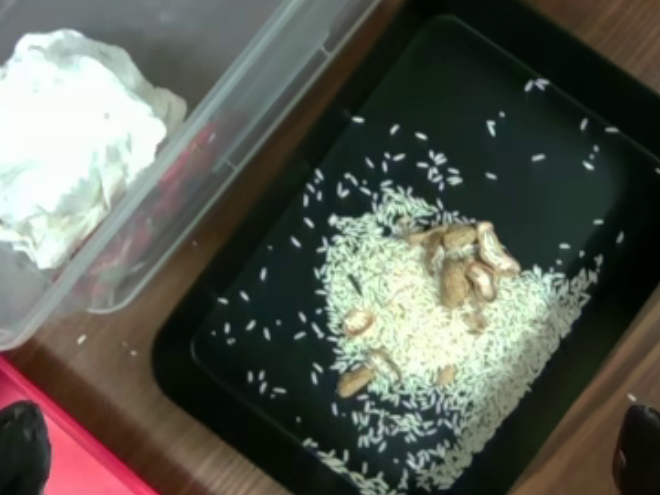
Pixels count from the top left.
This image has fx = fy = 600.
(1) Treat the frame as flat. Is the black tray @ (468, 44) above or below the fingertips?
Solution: above
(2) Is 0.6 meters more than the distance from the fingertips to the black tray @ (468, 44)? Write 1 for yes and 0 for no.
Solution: 1
